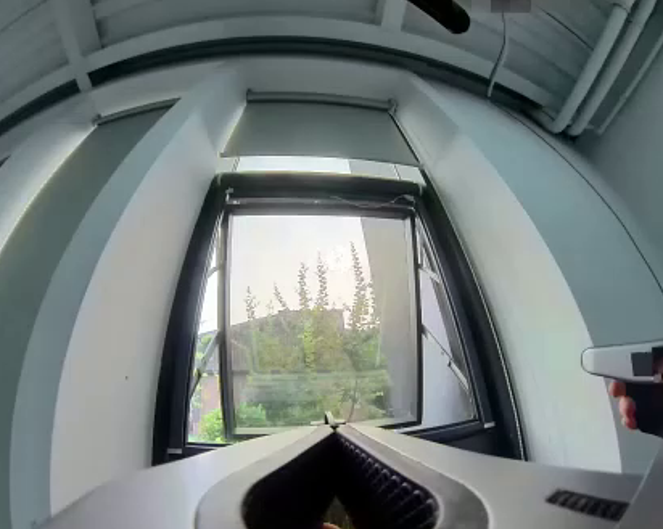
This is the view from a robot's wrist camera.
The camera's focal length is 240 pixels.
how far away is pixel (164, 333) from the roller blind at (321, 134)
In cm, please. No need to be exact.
Approx. 89 cm
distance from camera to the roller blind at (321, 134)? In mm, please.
Approx. 958 mm
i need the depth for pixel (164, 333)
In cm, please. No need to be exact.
Approx. 44 cm
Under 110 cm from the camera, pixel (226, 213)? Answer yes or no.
Yes
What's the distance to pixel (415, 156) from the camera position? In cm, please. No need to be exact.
Approx. 94 cm
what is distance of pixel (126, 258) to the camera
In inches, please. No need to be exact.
Approx. 13 in
